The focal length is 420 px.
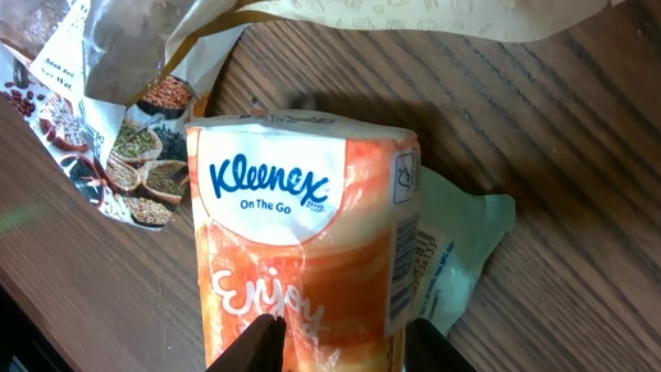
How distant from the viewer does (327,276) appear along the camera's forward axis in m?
0.092

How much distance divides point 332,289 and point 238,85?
8.2 cm

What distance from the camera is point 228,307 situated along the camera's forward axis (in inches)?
4.21

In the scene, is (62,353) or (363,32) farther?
(62,353)

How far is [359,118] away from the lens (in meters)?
0.125

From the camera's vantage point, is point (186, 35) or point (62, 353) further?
point (62, 353)

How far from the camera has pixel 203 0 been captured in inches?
4.44

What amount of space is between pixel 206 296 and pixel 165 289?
10.9 centimetres

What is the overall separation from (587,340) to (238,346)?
3.81 inches

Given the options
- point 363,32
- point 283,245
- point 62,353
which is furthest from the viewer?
point 62,353

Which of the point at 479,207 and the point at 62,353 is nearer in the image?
the point at 479,207

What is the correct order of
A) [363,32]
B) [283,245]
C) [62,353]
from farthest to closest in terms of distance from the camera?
[62,353] → [363,32] → [283,245]

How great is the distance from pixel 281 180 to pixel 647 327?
10.2cm

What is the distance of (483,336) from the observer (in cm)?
12.8

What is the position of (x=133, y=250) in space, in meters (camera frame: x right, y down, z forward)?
(-0.097, 0.032, 0.209)

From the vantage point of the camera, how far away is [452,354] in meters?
0.072

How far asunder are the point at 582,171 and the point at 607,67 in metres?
0.025

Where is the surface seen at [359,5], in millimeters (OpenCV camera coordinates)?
(7, -43, 99)

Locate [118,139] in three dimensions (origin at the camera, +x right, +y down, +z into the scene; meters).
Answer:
(-0.064, -0.014, 0.127)

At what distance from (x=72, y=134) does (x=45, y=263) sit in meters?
0.154

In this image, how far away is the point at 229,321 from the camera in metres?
0.108

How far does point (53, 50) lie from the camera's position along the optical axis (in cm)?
13.2

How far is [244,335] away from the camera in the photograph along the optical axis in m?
0.082
